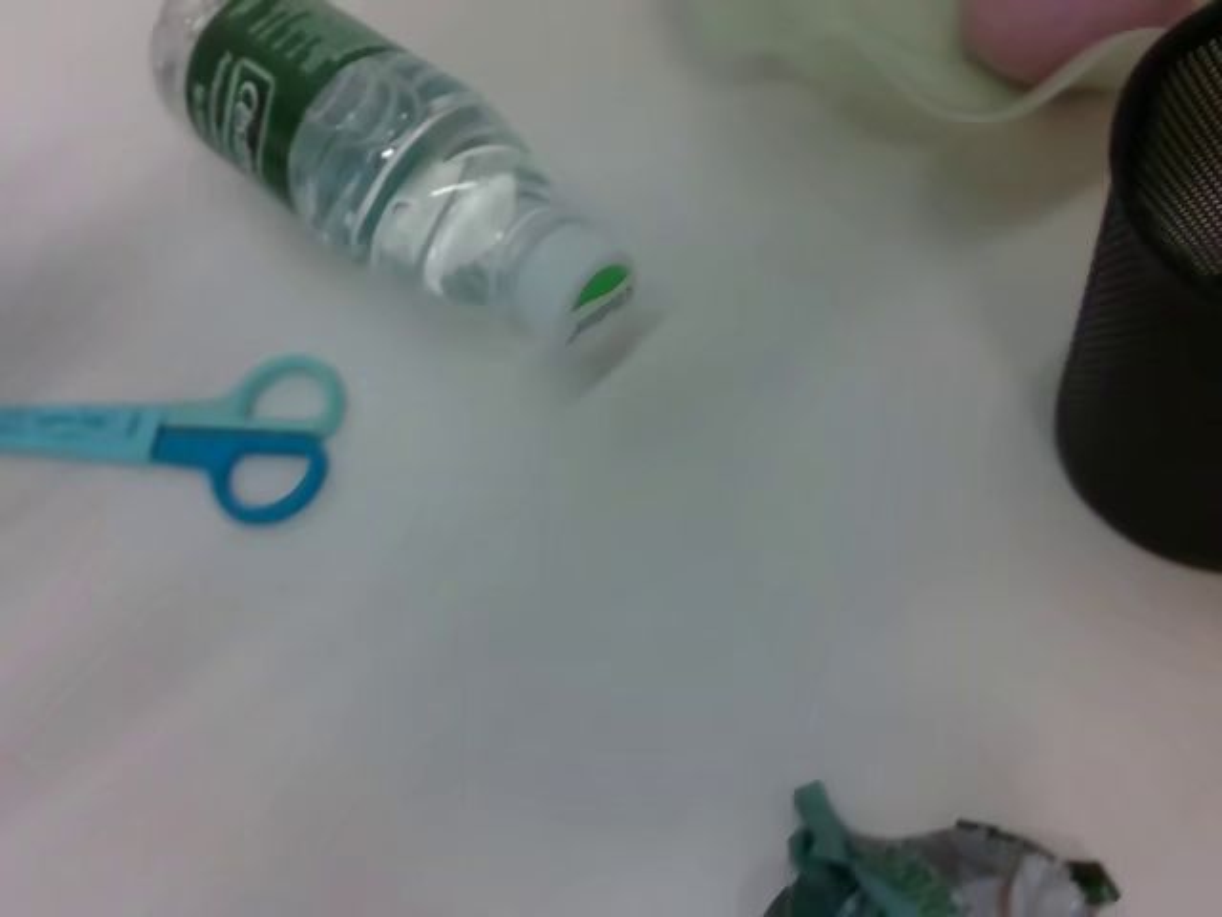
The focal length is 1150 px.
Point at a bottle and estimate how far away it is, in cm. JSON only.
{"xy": [392, 161], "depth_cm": 31.9}
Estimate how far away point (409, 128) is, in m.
0.319
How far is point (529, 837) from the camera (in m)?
0.280
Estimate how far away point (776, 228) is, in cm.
34.8
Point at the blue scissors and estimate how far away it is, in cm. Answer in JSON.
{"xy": [210, 438], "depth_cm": 35.0}
